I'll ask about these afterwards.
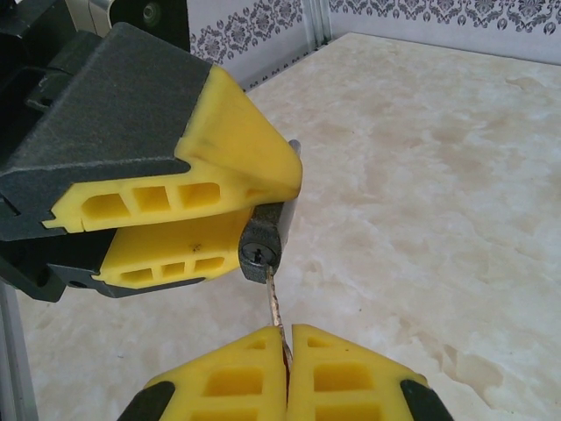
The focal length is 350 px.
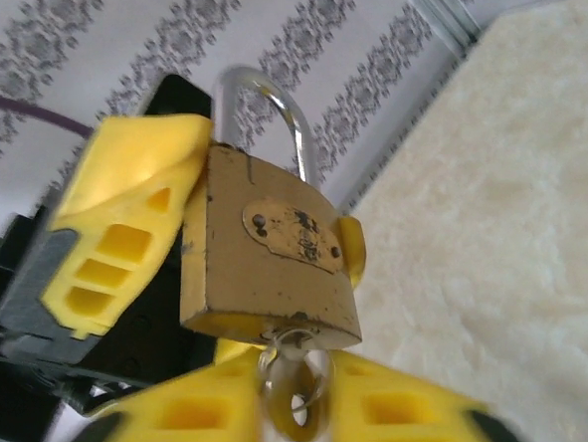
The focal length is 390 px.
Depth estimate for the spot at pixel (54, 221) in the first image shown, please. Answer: about 0.083 metres
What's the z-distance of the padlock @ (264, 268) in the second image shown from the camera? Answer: about 0.081 metres
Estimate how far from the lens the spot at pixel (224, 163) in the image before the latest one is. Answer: about 0.082 metres
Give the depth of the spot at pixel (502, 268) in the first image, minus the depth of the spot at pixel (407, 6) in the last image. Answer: -0.342 metres
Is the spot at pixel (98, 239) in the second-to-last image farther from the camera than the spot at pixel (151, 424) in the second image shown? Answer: yep
